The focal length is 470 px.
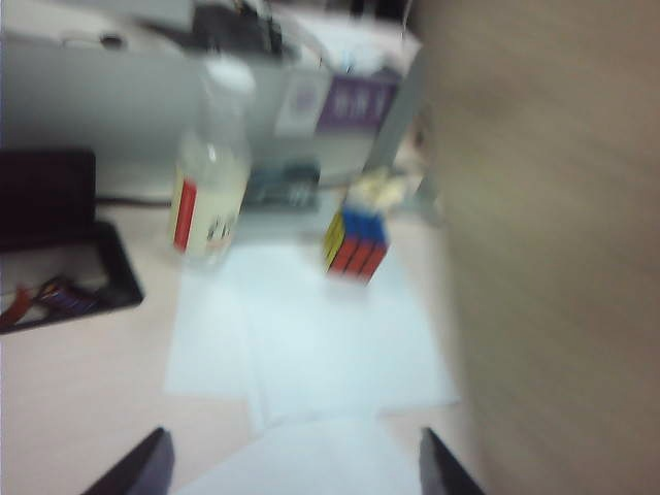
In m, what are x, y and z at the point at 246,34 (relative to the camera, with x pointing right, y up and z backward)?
(-0.150, 0.349, -0.766)

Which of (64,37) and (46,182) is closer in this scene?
(46,182)

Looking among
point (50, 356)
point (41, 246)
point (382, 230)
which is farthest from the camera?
point (382, 230)

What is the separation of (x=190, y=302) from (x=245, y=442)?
5.56 inches

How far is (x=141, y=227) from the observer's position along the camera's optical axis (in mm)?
486

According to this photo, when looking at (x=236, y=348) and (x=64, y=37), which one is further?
(x=64, y=37)

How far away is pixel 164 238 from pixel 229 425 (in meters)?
0.21

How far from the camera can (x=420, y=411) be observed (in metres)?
0.46

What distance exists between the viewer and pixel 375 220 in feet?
1.77

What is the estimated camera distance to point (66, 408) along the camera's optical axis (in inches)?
13.45

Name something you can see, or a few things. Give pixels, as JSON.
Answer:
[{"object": "bag", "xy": [557, 259]}]

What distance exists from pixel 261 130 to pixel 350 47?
49.7cm

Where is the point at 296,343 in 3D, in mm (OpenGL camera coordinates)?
(-41, -93, -455)

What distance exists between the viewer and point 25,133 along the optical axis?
0.43m

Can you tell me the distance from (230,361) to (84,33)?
0.49 m

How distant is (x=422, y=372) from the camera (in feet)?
1.61

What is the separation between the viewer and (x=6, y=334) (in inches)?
14.27

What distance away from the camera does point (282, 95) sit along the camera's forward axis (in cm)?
54.5
